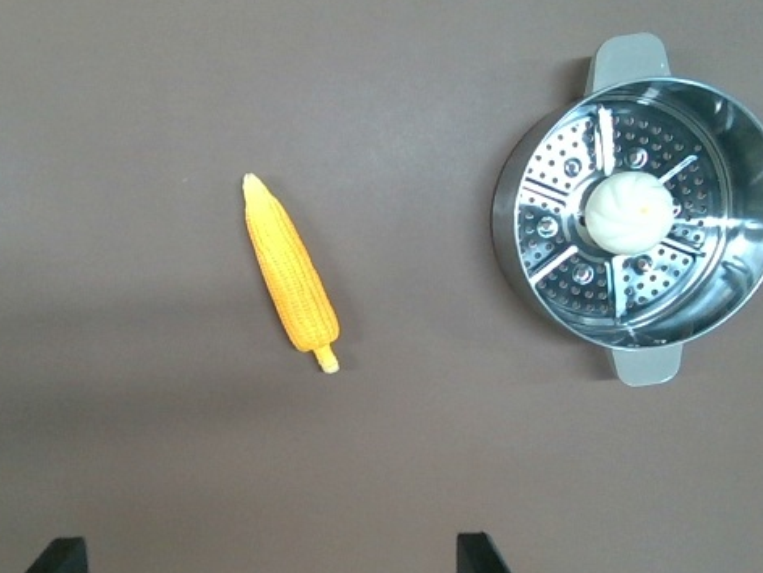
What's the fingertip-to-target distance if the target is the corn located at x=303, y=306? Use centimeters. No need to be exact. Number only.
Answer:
44
